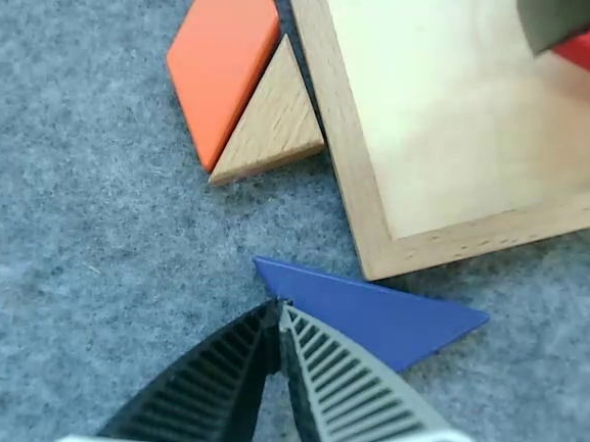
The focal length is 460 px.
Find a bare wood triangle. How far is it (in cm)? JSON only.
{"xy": [273, 129], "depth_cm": 12.7}
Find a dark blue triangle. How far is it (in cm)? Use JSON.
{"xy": [379, 311], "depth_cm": 12.1}
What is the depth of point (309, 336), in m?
0.11
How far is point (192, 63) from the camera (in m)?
0.13
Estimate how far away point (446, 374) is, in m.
0.13
